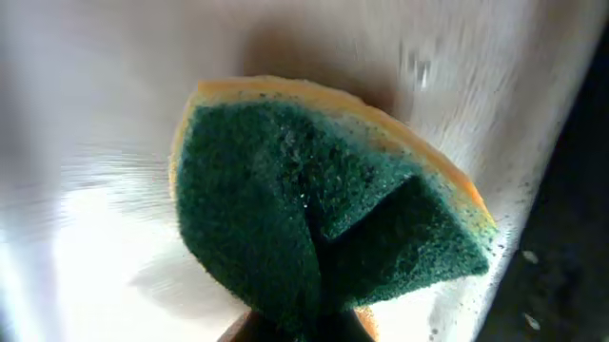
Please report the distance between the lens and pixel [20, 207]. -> 0.089 m
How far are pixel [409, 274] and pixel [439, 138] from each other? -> 0.043 m
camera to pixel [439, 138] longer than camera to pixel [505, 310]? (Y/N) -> N
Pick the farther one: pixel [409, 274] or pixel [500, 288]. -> pixel [500, 288]
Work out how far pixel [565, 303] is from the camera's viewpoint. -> 0.093 m
